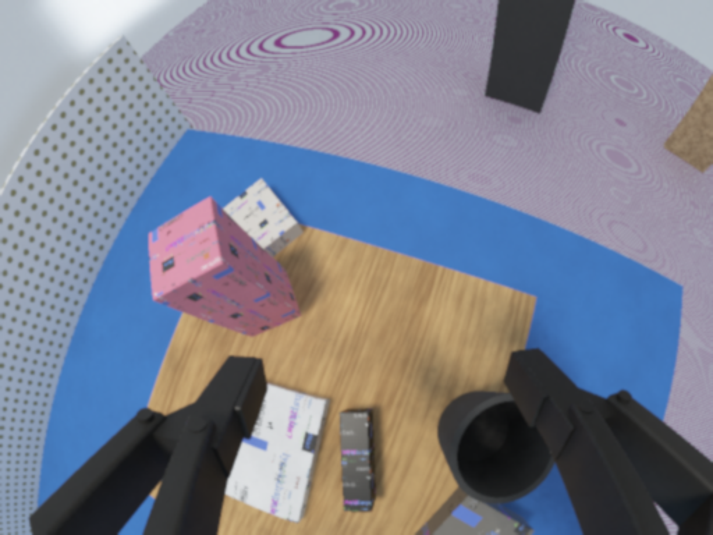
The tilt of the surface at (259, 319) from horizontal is 90°.
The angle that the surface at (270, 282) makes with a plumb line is 0°.
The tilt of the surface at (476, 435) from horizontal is 0°.
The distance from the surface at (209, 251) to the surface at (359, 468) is 224 mm.
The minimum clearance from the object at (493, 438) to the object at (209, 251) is 183 mm.
